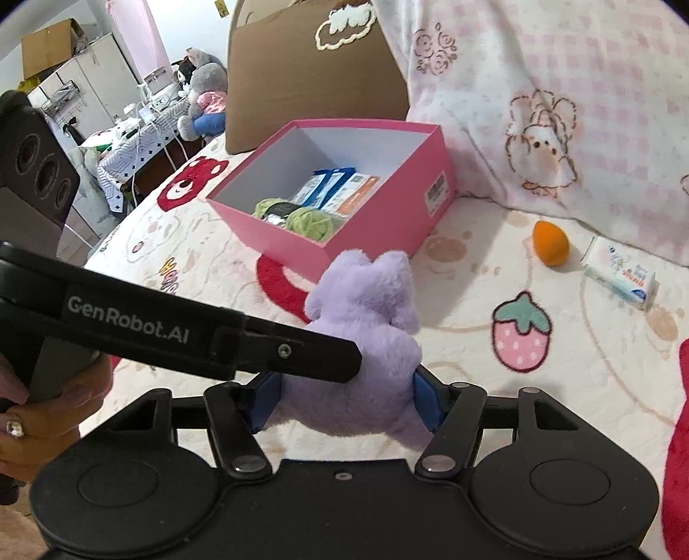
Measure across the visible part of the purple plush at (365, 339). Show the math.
True size ≈ 8.2 cm
Opposite edges: (349, 436), (380, 256)
Size in pixels = √((380 - 349)² + (436 - 256)²) = 183 px
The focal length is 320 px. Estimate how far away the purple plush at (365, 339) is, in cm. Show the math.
Distance from the camera = focal length · true size / size in pixels = 320 · 8.2 / 183 = 14.3 cm
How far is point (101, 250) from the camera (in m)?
0.74
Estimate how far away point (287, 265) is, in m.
0.43
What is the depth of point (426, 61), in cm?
33.0
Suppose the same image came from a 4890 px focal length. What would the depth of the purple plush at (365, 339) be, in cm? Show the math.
Distance from the camera = focal length · true size / size in pixels = 4890 · 8.2 / 183 = 219.1 cm
